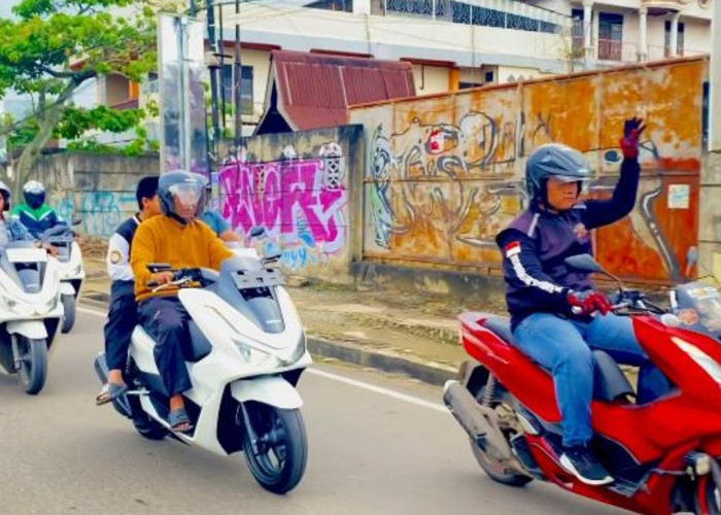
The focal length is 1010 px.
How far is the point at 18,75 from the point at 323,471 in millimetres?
20403

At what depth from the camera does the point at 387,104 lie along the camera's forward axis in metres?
14.3

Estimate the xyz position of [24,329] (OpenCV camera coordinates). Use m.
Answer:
(-2.58, 0.55, 7.72)

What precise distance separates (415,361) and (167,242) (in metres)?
3.68

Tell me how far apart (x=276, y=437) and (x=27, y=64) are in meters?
20.1

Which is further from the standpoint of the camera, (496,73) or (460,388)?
(496,73)

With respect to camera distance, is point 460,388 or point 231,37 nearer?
point 460,388

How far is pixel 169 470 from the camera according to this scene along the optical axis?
579 centimetres

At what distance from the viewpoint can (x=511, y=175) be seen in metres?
12.2

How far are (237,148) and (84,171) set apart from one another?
8451 millimetres

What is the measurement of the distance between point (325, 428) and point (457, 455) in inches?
43.4

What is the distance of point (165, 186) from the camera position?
233 inches

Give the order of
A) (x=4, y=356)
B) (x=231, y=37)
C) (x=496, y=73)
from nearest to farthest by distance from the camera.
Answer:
(x=4, y=356), (x=231, y=37), (x=496, y=73)

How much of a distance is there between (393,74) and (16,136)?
13.0 meters

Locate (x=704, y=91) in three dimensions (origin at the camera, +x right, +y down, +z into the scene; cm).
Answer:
(338, -164, 989)

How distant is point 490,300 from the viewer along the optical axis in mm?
12344

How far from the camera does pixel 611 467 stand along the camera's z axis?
4.52m

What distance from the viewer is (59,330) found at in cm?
826

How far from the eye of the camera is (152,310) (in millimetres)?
5770

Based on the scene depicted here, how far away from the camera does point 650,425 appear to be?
4223 millimetres

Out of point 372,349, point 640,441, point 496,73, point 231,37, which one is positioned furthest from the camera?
point 496,73

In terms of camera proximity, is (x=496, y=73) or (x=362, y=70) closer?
(x=362, y=70)

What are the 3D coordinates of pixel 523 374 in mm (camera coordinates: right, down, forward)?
(792, 567, 4879)
